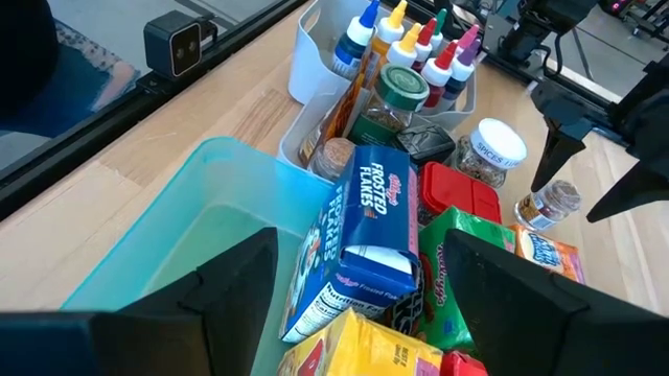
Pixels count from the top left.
(1) Suppose you tipped the photo onto its side so its top edge faced right. Which of the green-lidded jar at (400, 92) or the yellow-tipped bottle at (389, 27) would sit nearer the right edge?
Solution: The yellow-tipped bottle.
(2) If this photo were flipped upside down, would the green-lidded jar appear below the yellow-tipped bottle at (389, 27)?
Solution: No.
